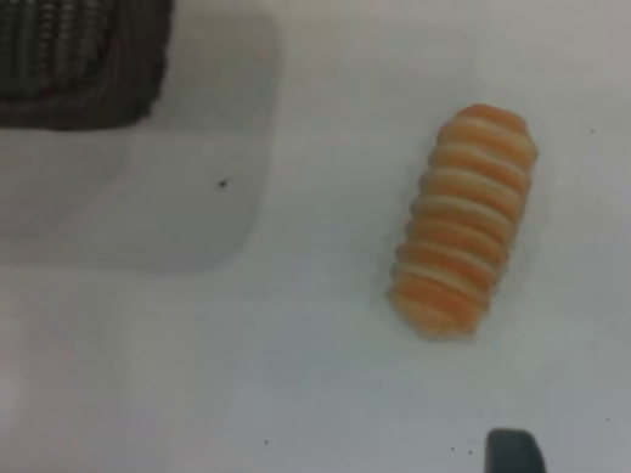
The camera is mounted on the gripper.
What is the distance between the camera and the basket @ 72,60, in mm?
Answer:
469 millimeters
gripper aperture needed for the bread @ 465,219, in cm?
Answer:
6.2 centimeters
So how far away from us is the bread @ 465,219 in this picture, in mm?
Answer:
418 millimeters
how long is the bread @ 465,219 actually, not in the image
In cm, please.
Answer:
14.5 centimeters
